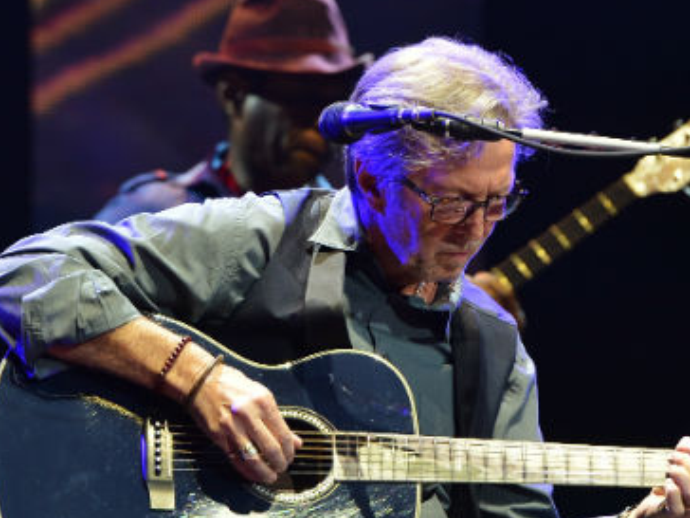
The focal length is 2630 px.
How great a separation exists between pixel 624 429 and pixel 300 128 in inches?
61.0

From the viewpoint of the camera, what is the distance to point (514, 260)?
8.72 m

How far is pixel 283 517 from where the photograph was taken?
4.73 m

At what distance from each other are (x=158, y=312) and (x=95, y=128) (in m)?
4.23

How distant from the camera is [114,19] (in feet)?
30.3

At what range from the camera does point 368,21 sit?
31.8 feet

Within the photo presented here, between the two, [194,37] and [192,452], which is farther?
[194,37]

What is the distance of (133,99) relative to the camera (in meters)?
9.31

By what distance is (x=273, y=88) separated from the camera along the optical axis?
8890 mm

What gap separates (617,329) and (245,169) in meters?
1.45

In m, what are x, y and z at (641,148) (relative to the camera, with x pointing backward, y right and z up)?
(-4.56, 0.51, 0.19)

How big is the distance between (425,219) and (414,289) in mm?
349

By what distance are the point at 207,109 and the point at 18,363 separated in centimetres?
492

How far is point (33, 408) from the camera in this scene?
4.53m

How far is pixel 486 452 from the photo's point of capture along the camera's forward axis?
17.0ft

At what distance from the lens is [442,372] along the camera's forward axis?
18.2ft

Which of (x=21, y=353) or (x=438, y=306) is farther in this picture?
(x=438, y=306)

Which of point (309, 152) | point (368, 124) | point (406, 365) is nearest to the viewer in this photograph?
point (368, 124)

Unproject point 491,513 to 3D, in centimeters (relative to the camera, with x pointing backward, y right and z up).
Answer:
(-556, 31, -54)

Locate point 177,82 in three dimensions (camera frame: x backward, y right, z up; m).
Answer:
(-9.40, -0.60, 0.63)

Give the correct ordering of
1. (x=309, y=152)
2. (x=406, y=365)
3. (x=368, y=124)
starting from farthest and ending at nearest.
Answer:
(x=309, y=152) > (x=406, y=365) > (x=368, y=124)

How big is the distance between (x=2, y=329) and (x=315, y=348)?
2.13 ft

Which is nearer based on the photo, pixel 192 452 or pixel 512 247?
pixel 192 452
